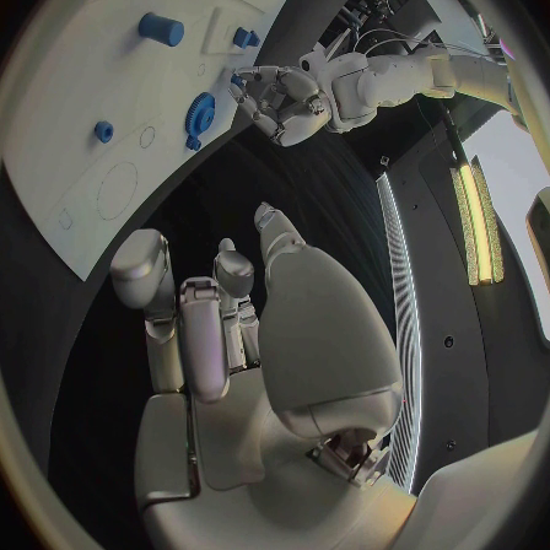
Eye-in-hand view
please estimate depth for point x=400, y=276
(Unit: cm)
Its depth is about 157.4 centimeters.
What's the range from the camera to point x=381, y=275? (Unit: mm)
Its depth is about 1492 millimeters.
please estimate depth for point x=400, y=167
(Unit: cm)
The depth is 200.3 centimeters.
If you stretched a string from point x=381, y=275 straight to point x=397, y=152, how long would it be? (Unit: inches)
It's about 77.3 inches.
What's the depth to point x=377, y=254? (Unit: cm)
About 156.3 centimeters from the camera.
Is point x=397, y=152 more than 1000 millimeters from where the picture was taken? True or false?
True
